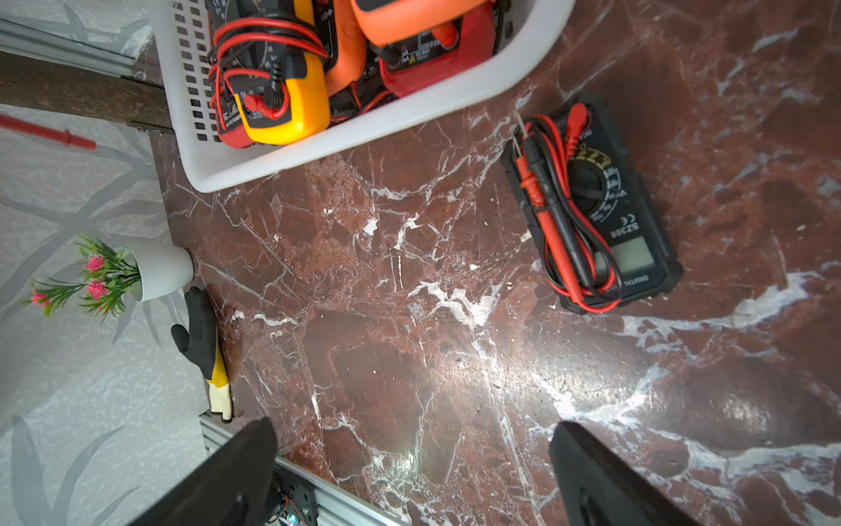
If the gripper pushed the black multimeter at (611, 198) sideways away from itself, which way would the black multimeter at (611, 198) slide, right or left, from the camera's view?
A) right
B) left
A
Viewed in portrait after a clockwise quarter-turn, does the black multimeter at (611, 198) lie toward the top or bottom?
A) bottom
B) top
A
